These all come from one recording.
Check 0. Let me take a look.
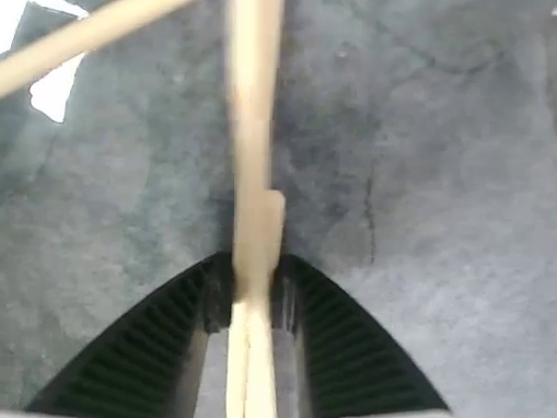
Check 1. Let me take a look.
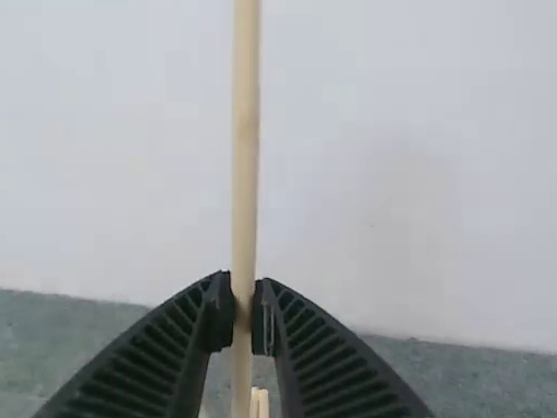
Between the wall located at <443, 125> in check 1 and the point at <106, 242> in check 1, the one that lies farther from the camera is the point at <106, 242> in check 1.
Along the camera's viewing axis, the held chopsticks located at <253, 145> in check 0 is 98 mm out.
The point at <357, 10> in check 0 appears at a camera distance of 85 mm.
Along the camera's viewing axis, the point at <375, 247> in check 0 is 116 mm out.
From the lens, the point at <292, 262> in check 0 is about 113 mm away.
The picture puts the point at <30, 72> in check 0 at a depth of 89 mm.
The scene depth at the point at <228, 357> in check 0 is 133 mm.
